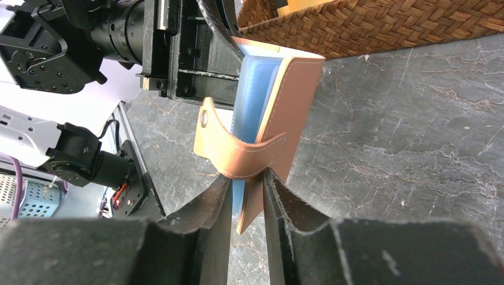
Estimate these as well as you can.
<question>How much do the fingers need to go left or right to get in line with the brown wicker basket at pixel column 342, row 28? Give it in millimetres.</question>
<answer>92 mm to the right.</answer>
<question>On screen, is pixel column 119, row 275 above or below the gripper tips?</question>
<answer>Below.</answer>
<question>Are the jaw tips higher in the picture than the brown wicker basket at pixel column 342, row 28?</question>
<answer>No.</answer>
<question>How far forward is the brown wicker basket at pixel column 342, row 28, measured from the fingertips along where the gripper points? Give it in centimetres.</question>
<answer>Around 16.7 cm.</answer>
